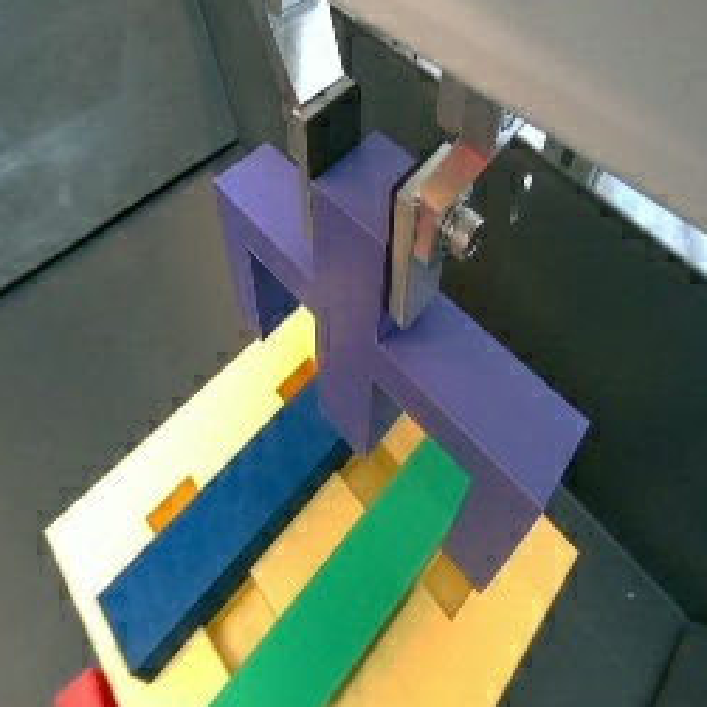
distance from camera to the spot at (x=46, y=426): 35 cm
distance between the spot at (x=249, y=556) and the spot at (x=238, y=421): 8 cm
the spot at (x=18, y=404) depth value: 35 cm
